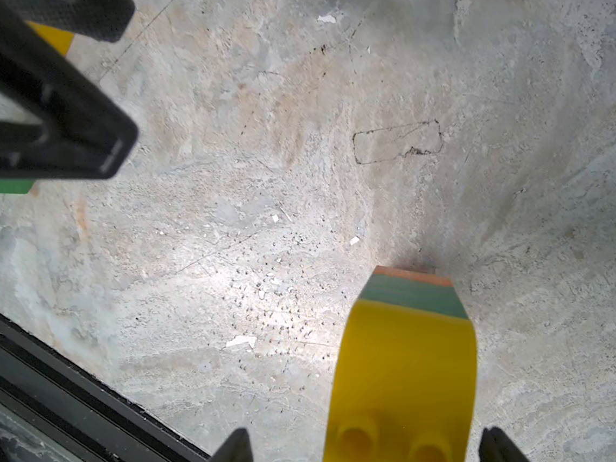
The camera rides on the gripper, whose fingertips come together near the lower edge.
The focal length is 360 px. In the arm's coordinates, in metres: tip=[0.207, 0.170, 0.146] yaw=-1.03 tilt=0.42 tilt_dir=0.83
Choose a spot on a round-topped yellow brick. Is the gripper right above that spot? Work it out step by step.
Round-topped yellow brick: at (400, 400)
Going straight down, the gripper lands at: (361, 451)
Offset right in the picture ≈ 0.010 m
Offset up in the picture ≈ 0.017 m
Picture right, in the arm's axes = (cos(yaw), sin(yaw)) = (cos(-1.03), sin(-1.03)) = (0.515, -0.857)
Picture up, in the arm's axes = (-sin(yaw), cos(yaw)) = (0.857, 0.515)
Move = offset right * picture right + offset up * picture up = 0.010 * (0.515, -0.857) + 0.017 * (0.857, 0.515) = (0.020, 0.000) m
New position = tip + move = (0.207, 0.170) + (0.020, 0.000) = (0.227, 0.170) m
Distance to move = sqrt(0.020^2 + 0.000^2) = 0.02000 m
Lined up (within 0.02 m)? 0.02000 >= 0.02, so no
